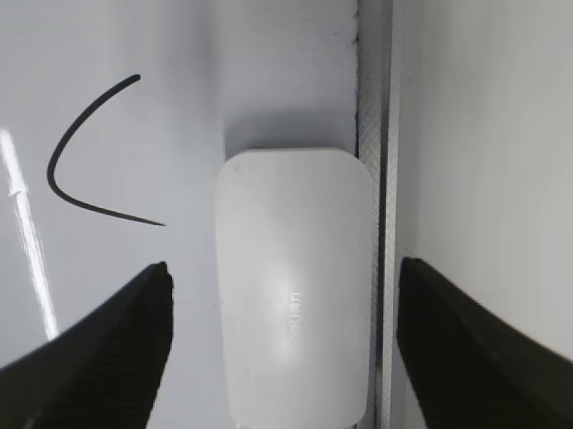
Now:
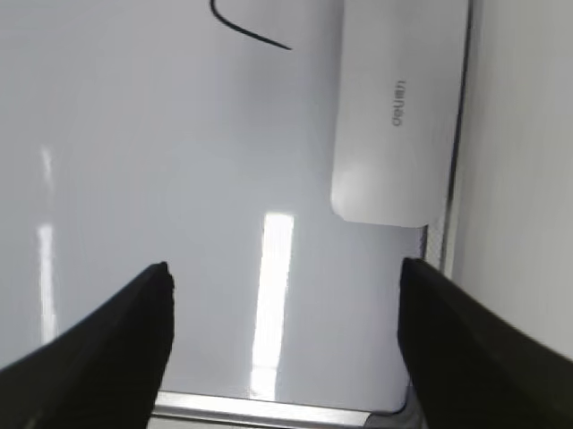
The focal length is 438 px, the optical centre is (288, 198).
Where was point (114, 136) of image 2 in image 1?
out of view
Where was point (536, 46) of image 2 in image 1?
[471, 186]
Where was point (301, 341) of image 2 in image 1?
out of view
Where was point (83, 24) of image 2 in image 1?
out of view
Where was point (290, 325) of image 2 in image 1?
out of view
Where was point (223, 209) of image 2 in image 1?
hidden
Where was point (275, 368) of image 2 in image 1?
out of view
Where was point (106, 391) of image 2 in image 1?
on the gripper
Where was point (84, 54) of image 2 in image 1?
out of view
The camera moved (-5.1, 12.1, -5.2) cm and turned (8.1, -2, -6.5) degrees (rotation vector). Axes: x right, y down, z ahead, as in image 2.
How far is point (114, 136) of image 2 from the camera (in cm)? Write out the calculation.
Same point in image 1: out of view, so can't triangulate
Depth by eye ≈ 27.6 cm
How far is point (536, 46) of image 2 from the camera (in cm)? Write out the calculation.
Same point in image 1: (471, 186)
Lens distortion: small
Without the rotation = (471, 186) rotated by (-8.1, 2, 6.5) degrees = (488, 271)
Shift in y = 271 - 46 = 225 px
Pixels from centre = 271 - 198 = 73 px
Depth = (focal length * move down - pixels from centre * move ahead) / shift = (438 * 12.1 - 73 * (-5.2)) / 225 = (5299.8 - (-379.6)) / 225 = 5679.4 / 225 = 25.2 cm
